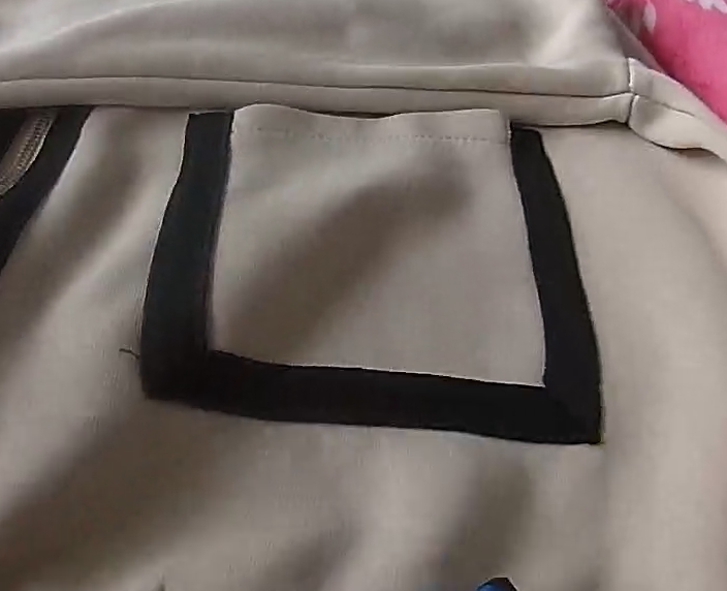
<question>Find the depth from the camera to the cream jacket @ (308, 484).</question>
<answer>approx. 132 millimetres</answer>
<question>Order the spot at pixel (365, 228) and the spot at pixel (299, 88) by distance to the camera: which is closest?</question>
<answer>the spot at pixel (365, 228)</answer>
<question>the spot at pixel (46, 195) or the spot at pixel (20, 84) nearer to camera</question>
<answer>the spot at pixel (46, 195)</answer>
